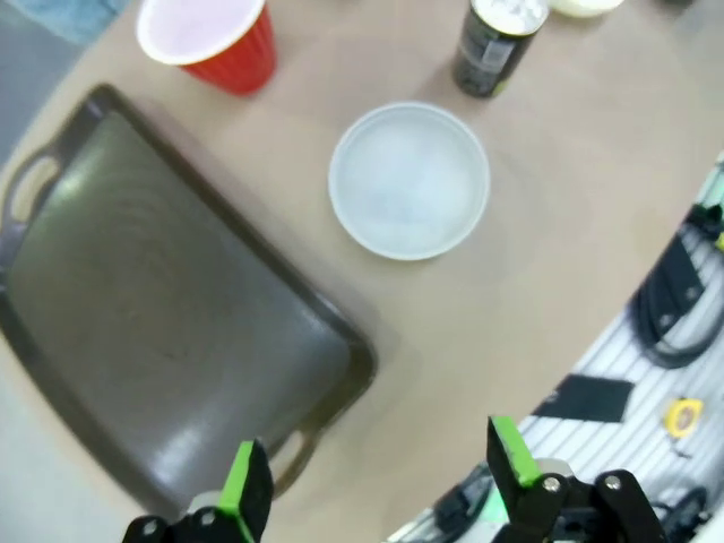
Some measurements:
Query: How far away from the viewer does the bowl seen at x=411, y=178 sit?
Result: 322 mm
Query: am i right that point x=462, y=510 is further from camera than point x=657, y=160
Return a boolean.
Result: True
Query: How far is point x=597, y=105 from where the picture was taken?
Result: 338 mm
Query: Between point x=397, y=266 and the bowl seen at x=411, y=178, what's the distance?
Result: 72 mm
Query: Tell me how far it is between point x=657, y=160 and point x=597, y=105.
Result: 96 mm
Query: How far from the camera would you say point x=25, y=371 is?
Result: 308 mm
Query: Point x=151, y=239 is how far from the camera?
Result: 311 mm
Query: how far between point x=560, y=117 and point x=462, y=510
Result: 470 mm
